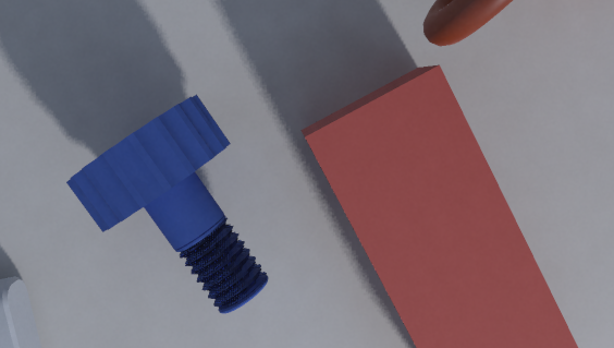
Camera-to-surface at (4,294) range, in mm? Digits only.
207
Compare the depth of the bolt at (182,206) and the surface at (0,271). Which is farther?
surface at (0,271)
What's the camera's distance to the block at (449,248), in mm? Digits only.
200
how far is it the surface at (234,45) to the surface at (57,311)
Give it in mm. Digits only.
115
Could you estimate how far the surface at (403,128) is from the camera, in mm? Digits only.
194
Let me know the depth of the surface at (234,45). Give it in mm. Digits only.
216
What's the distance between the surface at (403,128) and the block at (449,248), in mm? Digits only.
40
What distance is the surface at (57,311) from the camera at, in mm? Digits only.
225
